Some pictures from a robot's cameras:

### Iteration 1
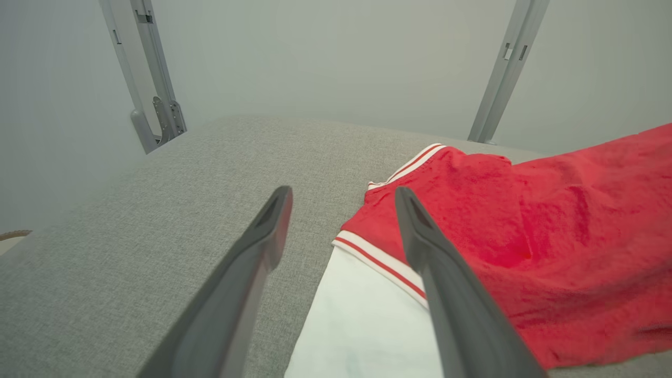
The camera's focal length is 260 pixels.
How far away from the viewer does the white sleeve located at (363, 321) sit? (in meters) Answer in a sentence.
I'd say 0.179m.

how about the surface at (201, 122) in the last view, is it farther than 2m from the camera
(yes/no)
No.


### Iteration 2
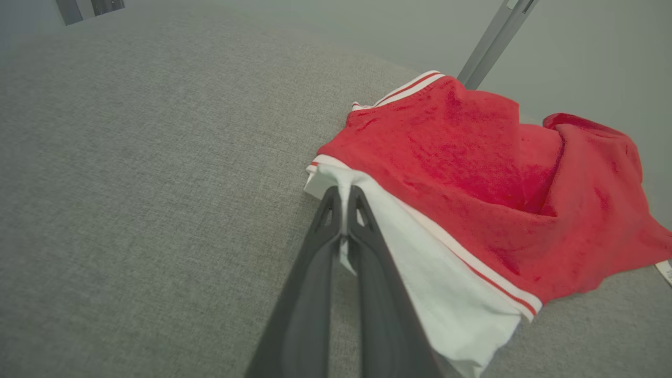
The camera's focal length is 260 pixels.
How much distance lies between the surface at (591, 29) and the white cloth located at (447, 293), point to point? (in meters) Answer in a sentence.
My estimate is 0.806m.


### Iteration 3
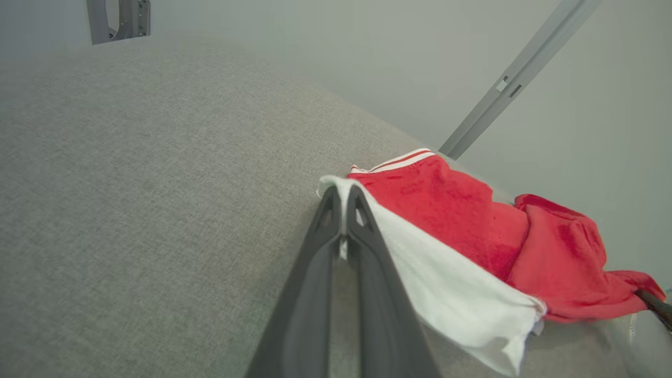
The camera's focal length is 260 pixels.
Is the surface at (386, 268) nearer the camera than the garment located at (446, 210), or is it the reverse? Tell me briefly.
The surface at (386, 268).

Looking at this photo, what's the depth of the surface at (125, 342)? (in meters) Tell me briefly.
0.121m or so.

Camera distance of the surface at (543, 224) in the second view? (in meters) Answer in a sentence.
It's about 0.152m away.


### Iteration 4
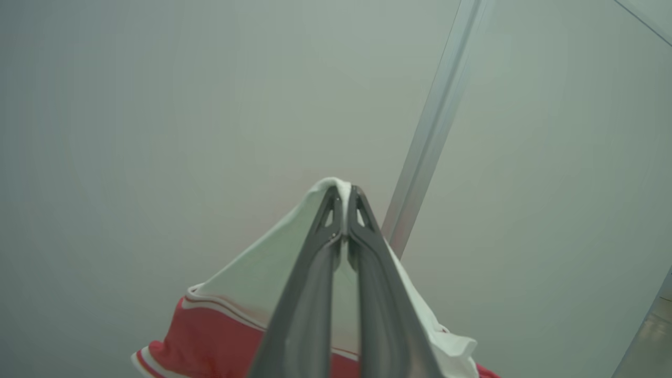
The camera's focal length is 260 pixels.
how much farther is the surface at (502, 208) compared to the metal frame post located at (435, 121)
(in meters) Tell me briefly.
0.081m, approximately.

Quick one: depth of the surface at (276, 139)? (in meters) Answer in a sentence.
I'd say 0.444m.

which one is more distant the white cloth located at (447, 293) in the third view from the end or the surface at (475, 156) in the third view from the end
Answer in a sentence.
My answer is the surface at (475, 156) in the third view from the end.

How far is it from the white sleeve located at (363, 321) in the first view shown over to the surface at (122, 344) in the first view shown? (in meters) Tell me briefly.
0.164m or so.

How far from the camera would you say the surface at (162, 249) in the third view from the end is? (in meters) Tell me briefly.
Close to 0.129m.

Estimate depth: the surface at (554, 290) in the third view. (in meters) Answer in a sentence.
That's 0.236m.

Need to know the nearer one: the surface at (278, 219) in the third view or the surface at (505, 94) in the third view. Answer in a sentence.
The surface at (278, 219) in the third view is closest.

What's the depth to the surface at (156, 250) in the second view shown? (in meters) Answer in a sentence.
I'd say 0.128m.

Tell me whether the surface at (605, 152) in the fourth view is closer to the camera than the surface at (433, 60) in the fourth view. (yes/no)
No.

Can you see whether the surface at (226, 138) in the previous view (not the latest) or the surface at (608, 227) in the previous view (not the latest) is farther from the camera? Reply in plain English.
The surface at (608, 227) in the previous view (not the latest), I'd say.

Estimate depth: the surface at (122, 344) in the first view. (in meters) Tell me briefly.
Somewhere near 0.163m.

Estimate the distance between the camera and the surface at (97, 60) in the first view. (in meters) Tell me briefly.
Somewhere near 0.619m.

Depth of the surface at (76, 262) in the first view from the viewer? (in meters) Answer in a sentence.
It's roughly 0.206m from the lens.

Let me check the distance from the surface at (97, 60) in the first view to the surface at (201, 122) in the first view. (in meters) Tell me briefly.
Estimated: 0.330m.

